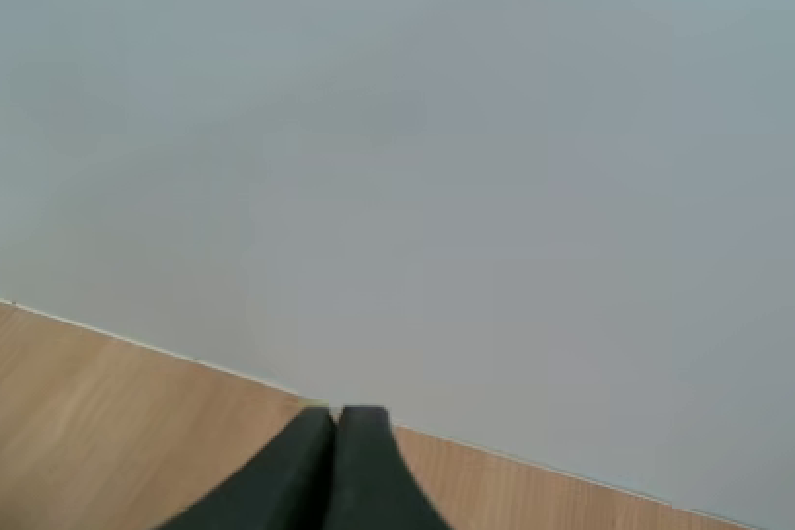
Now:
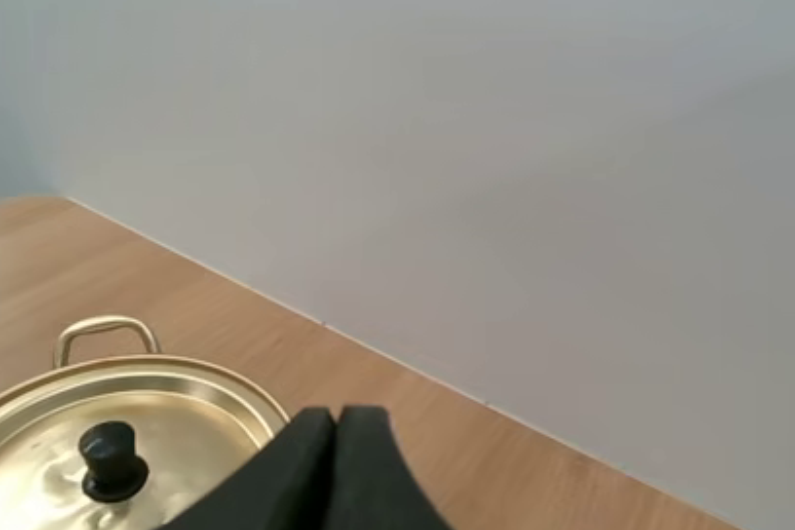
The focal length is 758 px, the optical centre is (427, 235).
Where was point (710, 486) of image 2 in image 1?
[406, 406]
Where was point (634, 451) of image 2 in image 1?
[337, 385]
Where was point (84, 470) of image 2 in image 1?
out of view
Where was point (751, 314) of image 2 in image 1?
[416, 251]
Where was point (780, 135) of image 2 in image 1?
[415, 87]
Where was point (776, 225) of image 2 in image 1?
[424, 169]
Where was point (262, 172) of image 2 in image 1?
out of view
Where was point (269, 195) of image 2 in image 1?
out of view
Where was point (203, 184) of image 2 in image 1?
out of view
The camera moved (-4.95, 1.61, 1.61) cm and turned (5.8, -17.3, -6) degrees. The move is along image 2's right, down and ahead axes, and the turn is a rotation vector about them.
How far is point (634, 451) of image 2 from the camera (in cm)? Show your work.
In image 1: (337, 385)
Lens distortion: small
With the camera's turn undone = (337, 385) rotated by (-5.8, 17.3, 6) degrees = (548, 470)
Disparity in x = 548 - 634 = -86 px
Pixels from centre = 548 - 427 = 121 px
Depth = (focal length * move right - pixels from centre * move ahead) / disparity = (758 * (-4.95) - 121 * 1.61) / (-86) = (-3752.1 - 194.81) / (-86) = -3946.91 / (-86) = 45.9 cm
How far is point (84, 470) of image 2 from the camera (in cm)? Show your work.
In image 1: out of view, so can't triangulate
Depth ~ 33.3 cm
